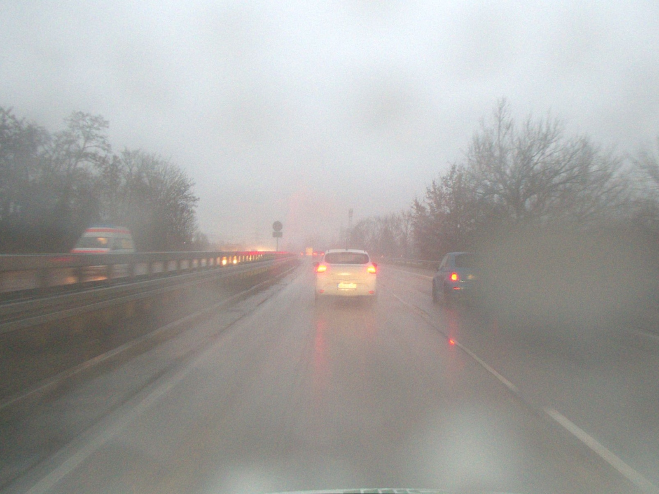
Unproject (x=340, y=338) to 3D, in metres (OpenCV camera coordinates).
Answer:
(0.28, 2.23, 17.00)

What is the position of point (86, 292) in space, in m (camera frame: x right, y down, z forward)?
(-3.80, 0.69, 10.62)

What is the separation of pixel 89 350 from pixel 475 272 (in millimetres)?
11254

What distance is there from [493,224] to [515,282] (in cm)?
160

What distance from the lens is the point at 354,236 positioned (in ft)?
55.6

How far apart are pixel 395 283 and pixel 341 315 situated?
161cm

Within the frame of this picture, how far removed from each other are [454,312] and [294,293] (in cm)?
439

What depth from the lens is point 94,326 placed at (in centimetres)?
1211

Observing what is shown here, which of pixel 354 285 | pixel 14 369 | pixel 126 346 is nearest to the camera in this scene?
pixel 14 369

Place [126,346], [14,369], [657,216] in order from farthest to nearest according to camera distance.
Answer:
[657,216], [126,346], [14,369]

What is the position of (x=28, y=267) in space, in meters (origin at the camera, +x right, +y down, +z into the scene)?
(-3.67, 0.24, 8.30)

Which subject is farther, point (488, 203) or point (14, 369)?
point (488, 203)

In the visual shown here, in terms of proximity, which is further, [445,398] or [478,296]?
[478,296]

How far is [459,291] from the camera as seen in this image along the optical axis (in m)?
17.8

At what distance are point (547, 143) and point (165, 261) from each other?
35.5 m

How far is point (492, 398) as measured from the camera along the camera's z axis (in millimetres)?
6753

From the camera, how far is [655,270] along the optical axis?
31114mm

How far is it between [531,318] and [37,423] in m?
14.1

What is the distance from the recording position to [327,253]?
17309 mm

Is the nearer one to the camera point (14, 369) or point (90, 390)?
point (90, 390)

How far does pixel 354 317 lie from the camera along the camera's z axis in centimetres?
1698

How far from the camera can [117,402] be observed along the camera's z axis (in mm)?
6666

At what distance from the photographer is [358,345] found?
55.8 feet
